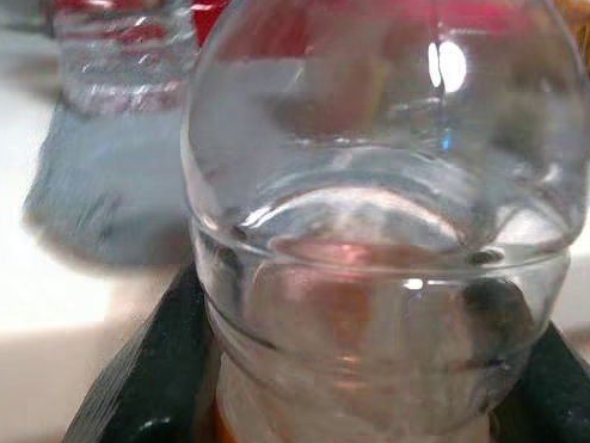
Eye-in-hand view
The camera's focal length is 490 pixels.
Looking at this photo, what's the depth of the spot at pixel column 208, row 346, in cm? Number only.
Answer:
7.0
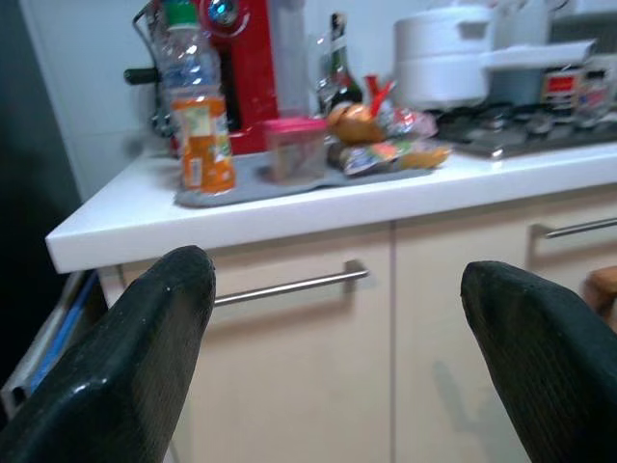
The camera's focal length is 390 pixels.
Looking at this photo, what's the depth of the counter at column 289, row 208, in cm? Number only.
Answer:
40.9
